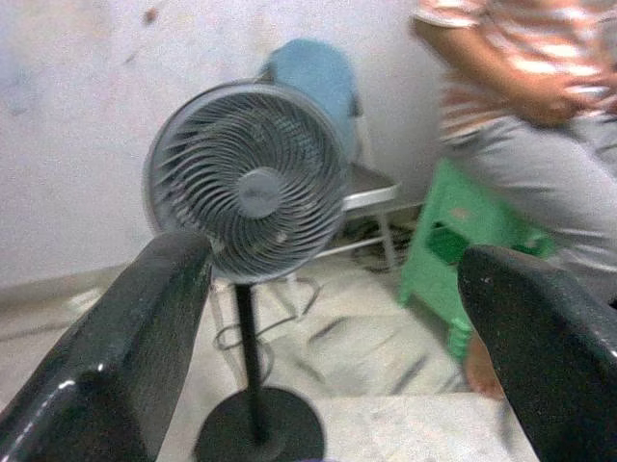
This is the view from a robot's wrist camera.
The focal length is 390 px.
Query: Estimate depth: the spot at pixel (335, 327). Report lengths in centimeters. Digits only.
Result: 122.2
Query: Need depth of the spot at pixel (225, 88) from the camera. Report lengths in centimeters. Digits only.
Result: 47.0
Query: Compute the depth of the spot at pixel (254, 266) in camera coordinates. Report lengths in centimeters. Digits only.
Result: 54.9
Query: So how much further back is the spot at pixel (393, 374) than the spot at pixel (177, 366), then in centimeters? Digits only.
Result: 100.5
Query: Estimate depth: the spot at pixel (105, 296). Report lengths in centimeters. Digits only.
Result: 6.6
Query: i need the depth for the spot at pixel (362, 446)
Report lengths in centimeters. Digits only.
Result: 89.9
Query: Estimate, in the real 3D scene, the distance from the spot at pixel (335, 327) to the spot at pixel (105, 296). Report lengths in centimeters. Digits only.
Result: 119.6
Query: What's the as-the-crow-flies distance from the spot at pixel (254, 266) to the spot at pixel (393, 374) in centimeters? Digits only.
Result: 70.9
